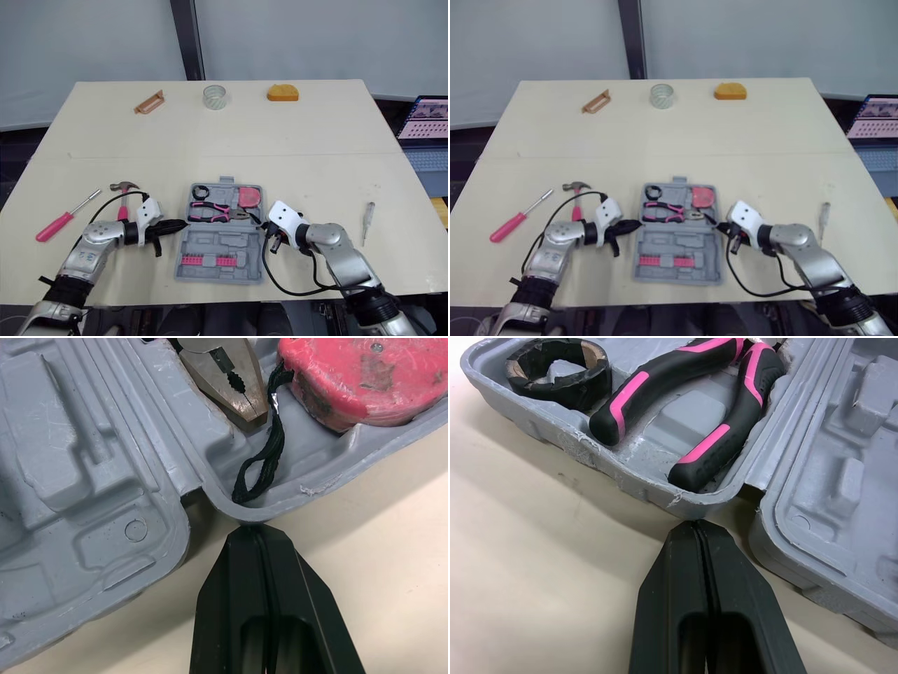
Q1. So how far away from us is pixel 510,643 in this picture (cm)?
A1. 7.6 cm

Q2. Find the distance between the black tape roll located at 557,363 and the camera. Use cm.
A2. 12.0 cm

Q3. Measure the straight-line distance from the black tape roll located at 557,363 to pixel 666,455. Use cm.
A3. 6.4 cm

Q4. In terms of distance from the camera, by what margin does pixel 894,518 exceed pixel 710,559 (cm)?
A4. 3.3 cm

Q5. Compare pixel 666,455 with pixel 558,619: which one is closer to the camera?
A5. pixel 558,619

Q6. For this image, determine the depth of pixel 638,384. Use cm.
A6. 10.4 cm

